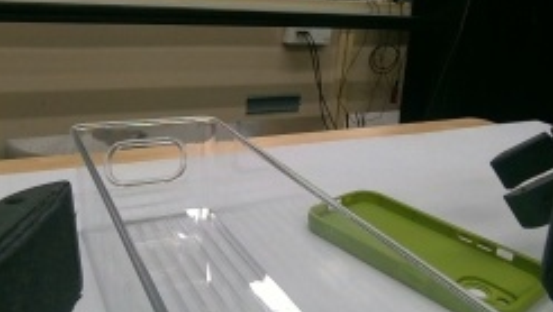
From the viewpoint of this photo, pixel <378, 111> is 1970 mm away.
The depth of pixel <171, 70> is 1524 mm.
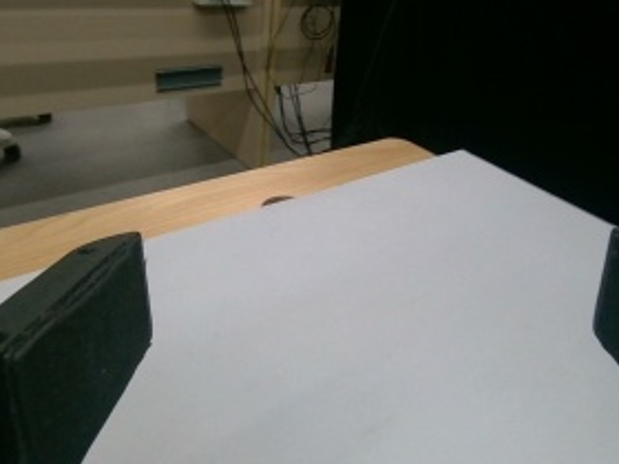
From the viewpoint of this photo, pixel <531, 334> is 329 mm away.
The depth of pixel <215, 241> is 380 mm.
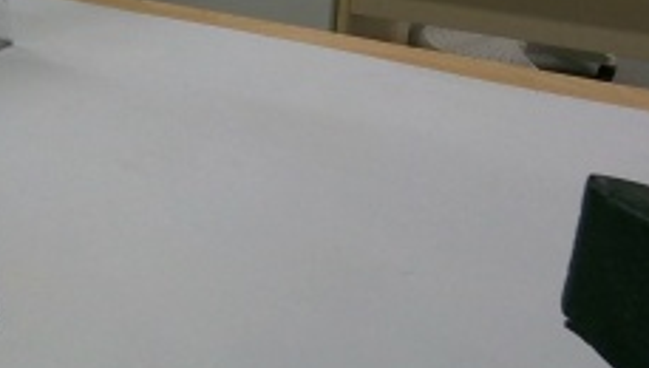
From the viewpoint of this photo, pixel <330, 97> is 397 mm away.
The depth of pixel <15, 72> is 404 mm.
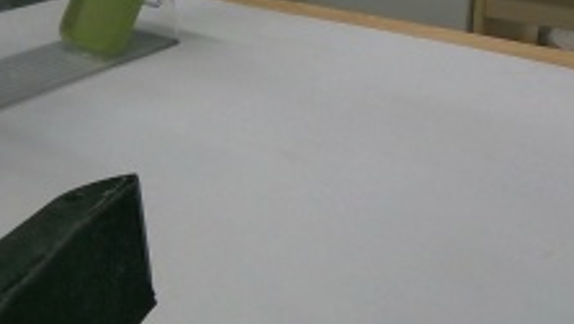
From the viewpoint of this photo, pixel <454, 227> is 250 mm away.
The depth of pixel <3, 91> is 402 mm.
